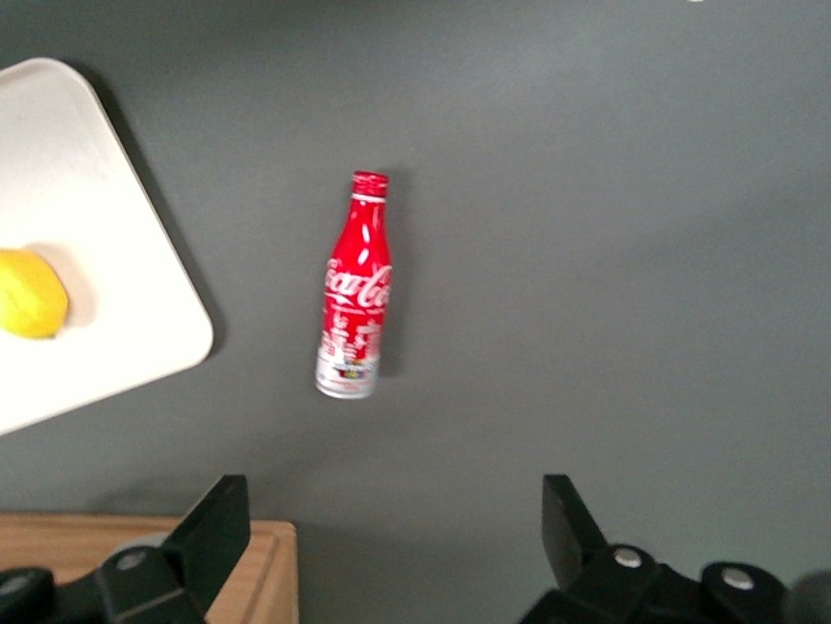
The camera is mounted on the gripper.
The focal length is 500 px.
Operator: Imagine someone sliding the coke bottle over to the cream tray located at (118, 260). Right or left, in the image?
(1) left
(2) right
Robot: (1)
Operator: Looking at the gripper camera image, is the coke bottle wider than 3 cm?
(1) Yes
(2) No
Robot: (1)
